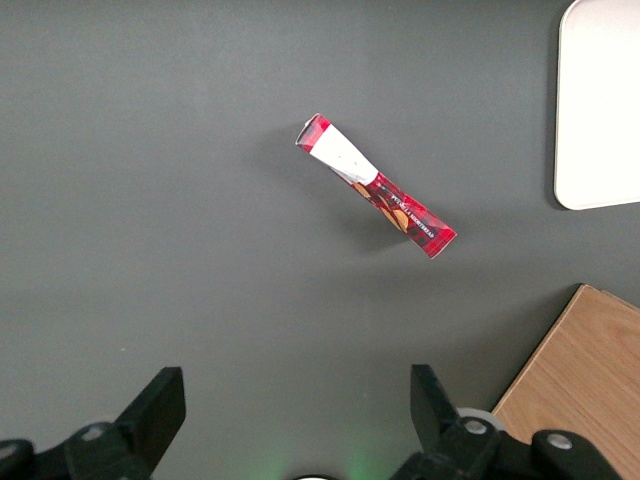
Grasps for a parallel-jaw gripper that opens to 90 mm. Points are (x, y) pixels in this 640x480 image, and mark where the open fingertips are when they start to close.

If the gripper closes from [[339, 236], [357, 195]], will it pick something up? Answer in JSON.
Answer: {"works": false, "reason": "misses"}

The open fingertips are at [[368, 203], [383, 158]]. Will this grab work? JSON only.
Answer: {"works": true}

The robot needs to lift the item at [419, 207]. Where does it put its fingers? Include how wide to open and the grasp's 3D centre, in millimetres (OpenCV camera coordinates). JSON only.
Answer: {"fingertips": [[364, 200], [390, 169]], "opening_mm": 47, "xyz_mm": [63, -70, 451]}

